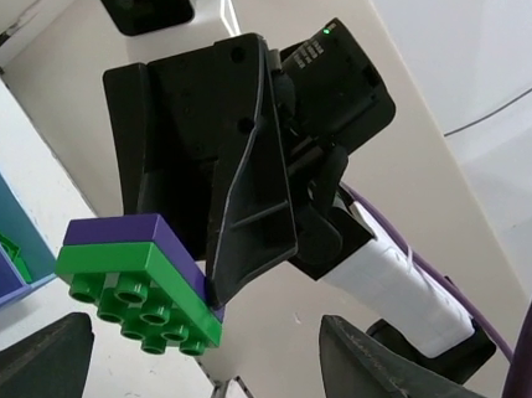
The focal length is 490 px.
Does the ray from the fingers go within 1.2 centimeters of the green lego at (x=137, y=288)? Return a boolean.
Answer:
False
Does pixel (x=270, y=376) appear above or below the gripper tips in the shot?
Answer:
Below
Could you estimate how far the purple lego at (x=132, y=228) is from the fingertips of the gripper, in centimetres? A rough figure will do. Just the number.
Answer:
4
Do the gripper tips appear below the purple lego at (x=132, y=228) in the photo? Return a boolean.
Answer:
True
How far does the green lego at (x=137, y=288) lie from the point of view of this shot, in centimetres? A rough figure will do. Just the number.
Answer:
14
